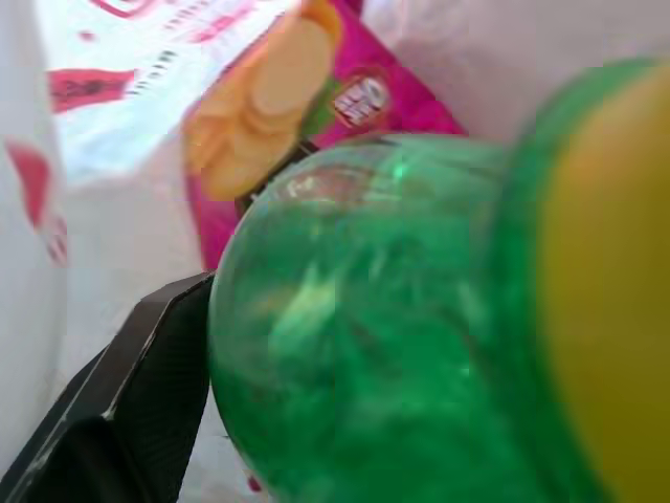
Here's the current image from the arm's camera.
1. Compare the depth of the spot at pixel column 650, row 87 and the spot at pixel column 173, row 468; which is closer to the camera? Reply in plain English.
Of the spot at pixel column 650, row 87 and the spot at pixel column 173, row 468, the camera is closer to the spot at pixel column 173, row 468.
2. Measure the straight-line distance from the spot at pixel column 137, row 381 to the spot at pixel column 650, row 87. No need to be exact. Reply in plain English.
The 3D distance between the spot at pixel column 137, row 381 and the spot at pixel column 650, row 87 comes to 137 millimetres.
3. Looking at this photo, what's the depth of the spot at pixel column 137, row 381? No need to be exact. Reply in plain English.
In this image, the depth of the spot at pixel column 137, row 381 is roughly 62 millimetres.
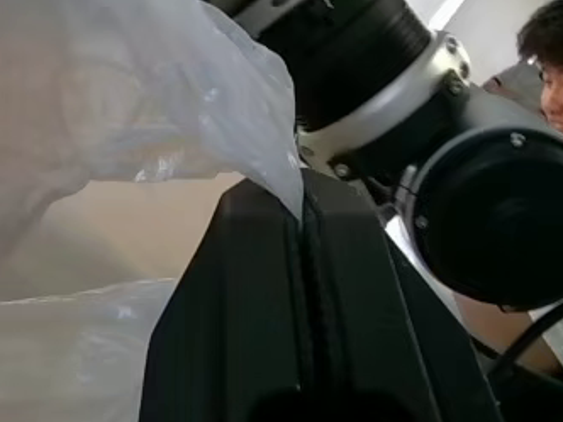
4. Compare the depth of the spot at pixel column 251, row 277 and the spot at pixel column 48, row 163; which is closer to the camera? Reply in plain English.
Of the spot at pixel column 251, row 277 and the spot at pixel column 48, row 163, the camera is closer to the spot at pixel column 251, row 277.
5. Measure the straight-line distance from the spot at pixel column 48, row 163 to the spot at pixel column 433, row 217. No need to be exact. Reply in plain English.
The 3D distance between the spot at pixel column 48, row 163 and the spot at pixel column 433, row 217 comes to 143 millimetres.
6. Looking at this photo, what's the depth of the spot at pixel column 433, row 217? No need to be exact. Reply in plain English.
In this image, the depth of the spot at pixel column 433, row 217 is roughly 221 millimetres.
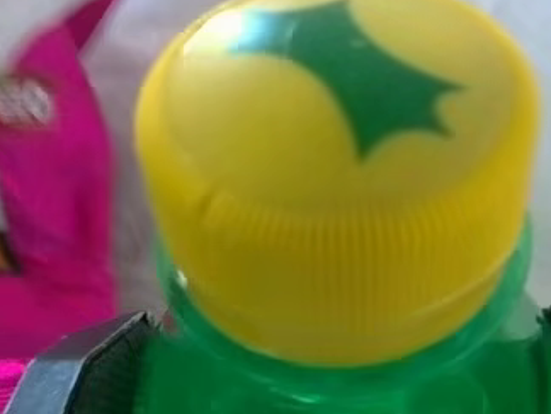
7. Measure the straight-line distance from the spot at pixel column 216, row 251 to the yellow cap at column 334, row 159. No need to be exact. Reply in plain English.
The 3D distance between the spot at pixel column 216, row 251 and the yellow cap at column 334, row 159 comes to 13 millimetres.
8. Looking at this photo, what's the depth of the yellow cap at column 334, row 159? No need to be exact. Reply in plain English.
In this image, the depth of the yellow cap at column 334, row 159 is roughly 59 millimetres.
